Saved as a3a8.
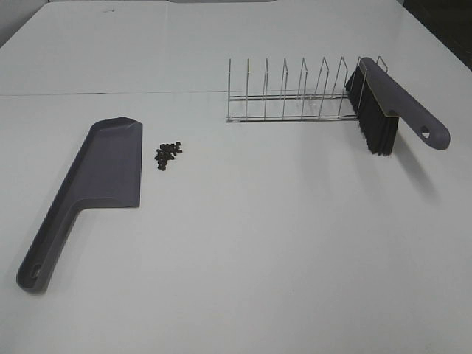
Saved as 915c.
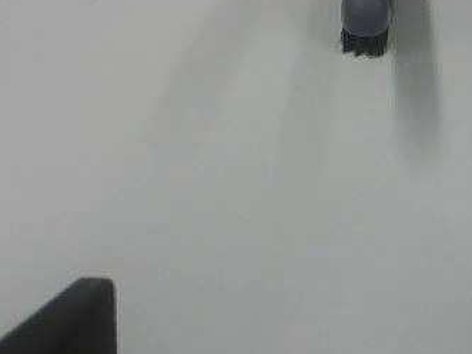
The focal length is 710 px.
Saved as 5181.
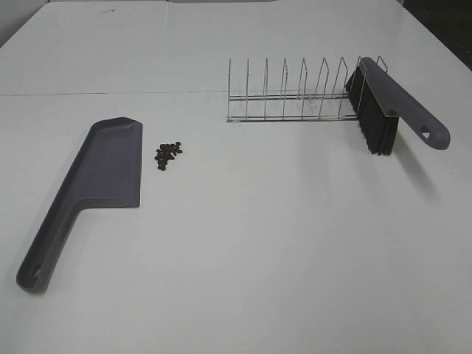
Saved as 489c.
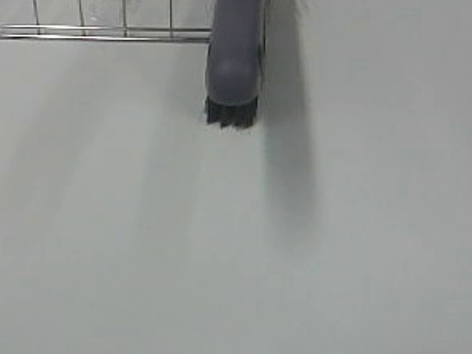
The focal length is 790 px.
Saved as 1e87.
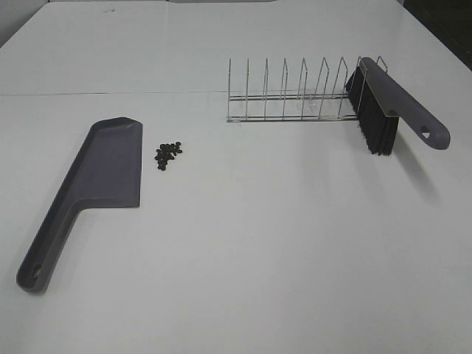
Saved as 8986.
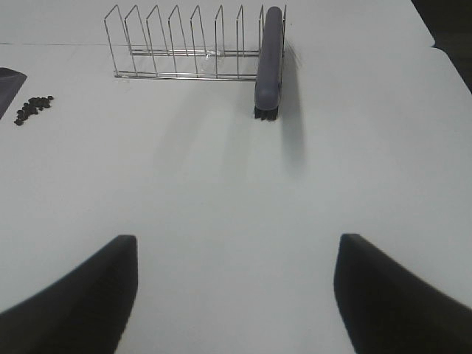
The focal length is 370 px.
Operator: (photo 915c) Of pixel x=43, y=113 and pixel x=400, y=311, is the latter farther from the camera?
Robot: no
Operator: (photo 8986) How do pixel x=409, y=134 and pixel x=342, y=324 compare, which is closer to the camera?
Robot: pixel x=342, y=324
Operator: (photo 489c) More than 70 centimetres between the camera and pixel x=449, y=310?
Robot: no
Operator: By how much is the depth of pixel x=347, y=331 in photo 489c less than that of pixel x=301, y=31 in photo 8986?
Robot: 31.2 centimetres
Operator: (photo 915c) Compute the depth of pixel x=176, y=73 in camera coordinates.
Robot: 54.4 centimetres
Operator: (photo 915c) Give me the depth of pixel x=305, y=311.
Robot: 39.7 centimetres
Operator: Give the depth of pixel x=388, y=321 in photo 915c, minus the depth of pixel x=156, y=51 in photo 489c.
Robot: -23.7 centimetres
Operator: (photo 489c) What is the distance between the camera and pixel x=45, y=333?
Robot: 41.7 centimetres
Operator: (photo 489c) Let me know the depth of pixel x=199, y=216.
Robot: 48.7 centimetres
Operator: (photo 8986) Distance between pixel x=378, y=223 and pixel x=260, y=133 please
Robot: 20.0 centimetres
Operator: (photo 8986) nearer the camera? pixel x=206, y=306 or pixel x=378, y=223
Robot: pixel x=206, y=306
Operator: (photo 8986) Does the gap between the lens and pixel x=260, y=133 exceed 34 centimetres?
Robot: yes
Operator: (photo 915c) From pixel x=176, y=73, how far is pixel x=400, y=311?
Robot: 25.5 centimetres
